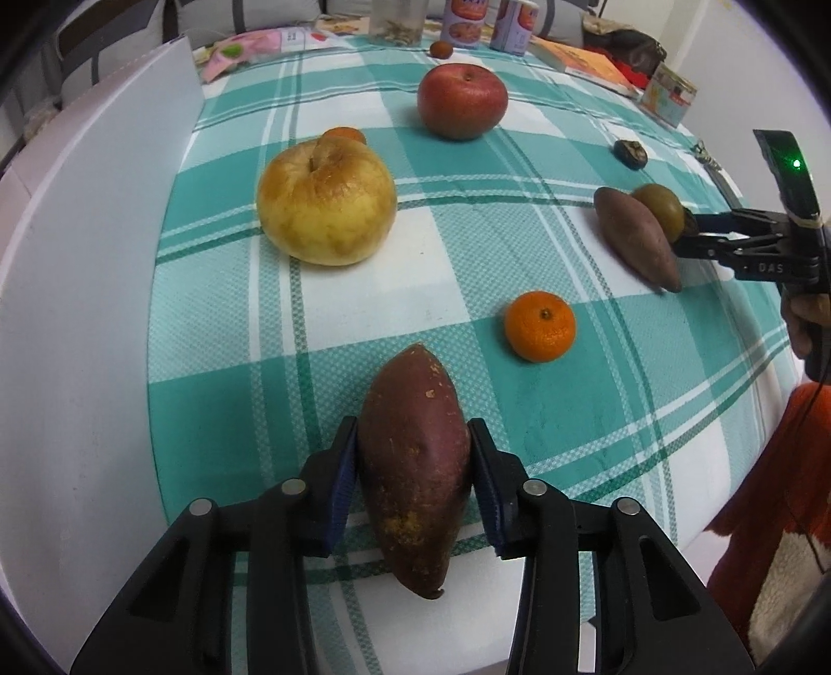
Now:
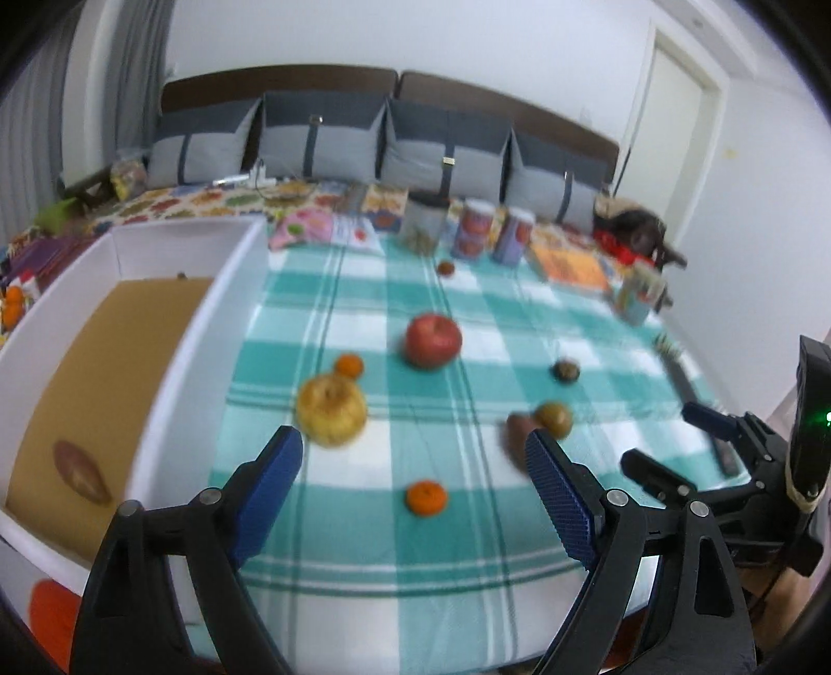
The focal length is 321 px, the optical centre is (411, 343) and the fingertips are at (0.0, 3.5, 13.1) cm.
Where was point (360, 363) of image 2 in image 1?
[360, 135]
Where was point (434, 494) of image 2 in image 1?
[556, 314]
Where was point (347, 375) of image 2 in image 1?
[344, 136]
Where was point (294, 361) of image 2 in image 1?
[253, 169]
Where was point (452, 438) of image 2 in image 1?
[535, 224]
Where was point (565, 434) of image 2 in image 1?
[679, 226]
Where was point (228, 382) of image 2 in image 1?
[156, 235]
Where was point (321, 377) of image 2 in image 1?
[296, 149]
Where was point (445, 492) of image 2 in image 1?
[570, 309]
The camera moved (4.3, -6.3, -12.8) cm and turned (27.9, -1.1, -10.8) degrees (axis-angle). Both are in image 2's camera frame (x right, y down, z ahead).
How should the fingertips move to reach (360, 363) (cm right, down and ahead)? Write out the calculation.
In image 1: (360, 135)
Lens distortion: too large to triangulate
Depth by eye ~ 34.9 cm
Right of the camera = (x - centre x) * depth / focal length = (360 - 411) * 34.9 / 321 = -5.5 cm
Down from the camera = (y - centre y) * depth / focal length = (363 - 343) * 34.9 / 321 = 2.2 cm
Offset = (right, down, depth) - fingertips = (-5.5, 2.2, 34.9) - (0.0, 3.5, 13.1) = (-5.5, -1.3, 21.8) cm
Would closing now pinch that exact spot? no
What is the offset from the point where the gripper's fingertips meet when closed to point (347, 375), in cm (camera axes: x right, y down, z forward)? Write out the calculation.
In image 1: (344, 136)
Lens distortion: too large to triangulate
Depth by eye ~ 34.2 cm
Right of the camera = (x - centre x) * depth / focal length = (347 - 411) * 34.2 / 321 = -6.8 cm
Down from the camera = (y - centre y) * depth / focal length = (375 - 343) * 34.2 / 321 = 3.4 cm
Offset = (right, down, depth) - fingertips = (-6.8, 3.4, 34.2) - (0.0, 3.5, 13.1) = (-6.8, -0.1, 21.1) cm
Would closing now pinch that exact spot? no
